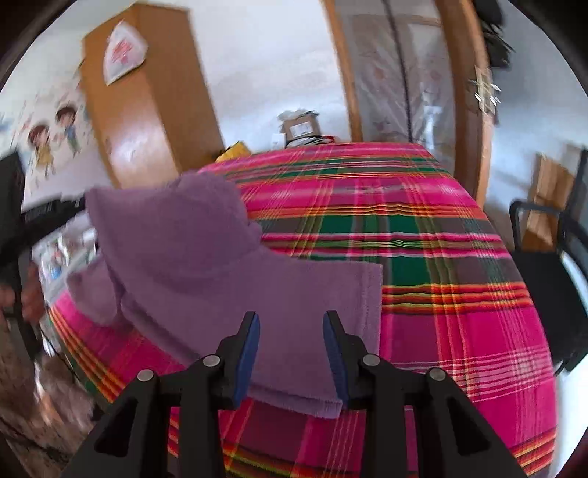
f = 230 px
**Need the farther of the surface at (164, 159) and the surface at (365, 216) from the camera.**
The surface at (164, 159)

**Find the distance between the surface at (346, 348) and the camera. Report lengths in mm.**
85mm

**I need to know if the surface at (380, 396) is closer than 30mm to the camera. Yes or no?**
No

**Along the viewing direction, how far away is the surface at (375, 424) in mm?**
47mm

**In terms of depth, which comes first from the camera: the surface at (361, 87) or the surface at (394, 313)?**
The surface at (394, 313)

**Length of the straight line joining the surface at (361, 87) and the surface at (346, 348) in mm?**
1803mm

**How far is the surface at (375, 424) to the surface at (394, 313) in mm?**
122mm

